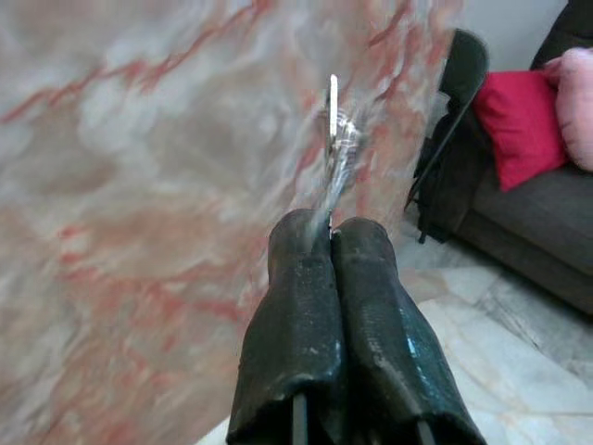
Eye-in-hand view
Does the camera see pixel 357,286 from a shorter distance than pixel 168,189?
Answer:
Yep.
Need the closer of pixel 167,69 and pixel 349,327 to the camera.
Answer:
Pixel 349,327.
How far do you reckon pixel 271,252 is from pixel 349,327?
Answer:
1.2 inches.
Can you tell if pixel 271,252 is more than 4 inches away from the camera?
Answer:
Nope.
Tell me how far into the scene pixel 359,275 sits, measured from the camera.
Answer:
2.8 inches.
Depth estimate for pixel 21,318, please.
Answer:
11.8 inches.
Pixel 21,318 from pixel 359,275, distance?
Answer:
13.1 inches.
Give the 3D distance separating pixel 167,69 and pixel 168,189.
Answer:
4.1 inches.
